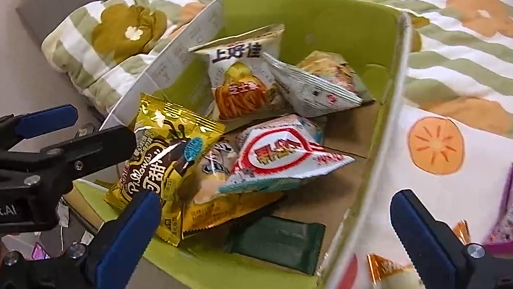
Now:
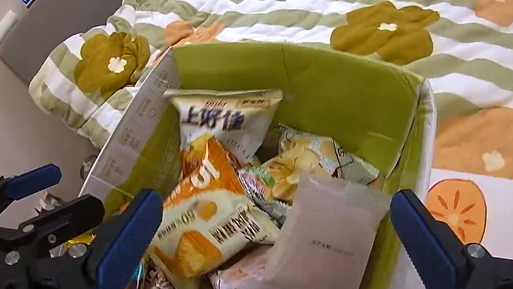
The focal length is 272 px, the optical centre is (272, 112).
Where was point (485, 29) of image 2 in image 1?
[469, 37]
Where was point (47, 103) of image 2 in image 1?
[59, 59]
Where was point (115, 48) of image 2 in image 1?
[133, 19]
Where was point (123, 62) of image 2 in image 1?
[140, 31]
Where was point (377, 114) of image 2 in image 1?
[376, 49]
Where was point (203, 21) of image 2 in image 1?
hidden
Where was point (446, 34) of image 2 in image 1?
[434, 37]
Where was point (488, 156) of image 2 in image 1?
hidden
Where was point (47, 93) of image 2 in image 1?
[61, 50]
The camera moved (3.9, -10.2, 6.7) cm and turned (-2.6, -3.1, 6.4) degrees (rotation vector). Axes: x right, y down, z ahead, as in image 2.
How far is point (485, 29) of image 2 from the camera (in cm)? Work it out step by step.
Match in image 1: (469, 37)
Lens distortion: too large to triangulate
Estimated depth ≈ 50.8 cm
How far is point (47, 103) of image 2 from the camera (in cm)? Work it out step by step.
Match in image 1: (59, 59)
Lens distortion: too large to triangulate
Estimated depth ≈ 66.0 cm
